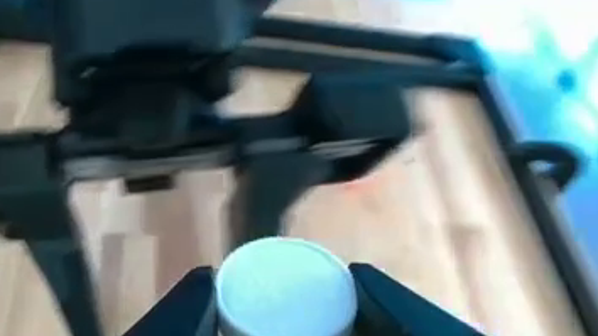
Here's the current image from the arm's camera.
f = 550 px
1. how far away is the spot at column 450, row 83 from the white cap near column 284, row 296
60.9 cm
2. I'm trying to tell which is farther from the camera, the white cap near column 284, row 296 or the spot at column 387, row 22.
the spot at column 387, row 22
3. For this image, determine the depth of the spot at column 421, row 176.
56.7 cm
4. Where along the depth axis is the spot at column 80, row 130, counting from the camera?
17.9 cm
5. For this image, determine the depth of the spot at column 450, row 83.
66.9 cm
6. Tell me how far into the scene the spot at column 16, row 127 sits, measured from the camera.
46.3 cm
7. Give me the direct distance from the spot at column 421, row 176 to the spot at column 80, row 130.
43.5 cm
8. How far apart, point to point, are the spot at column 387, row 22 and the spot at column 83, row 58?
59.5 cm
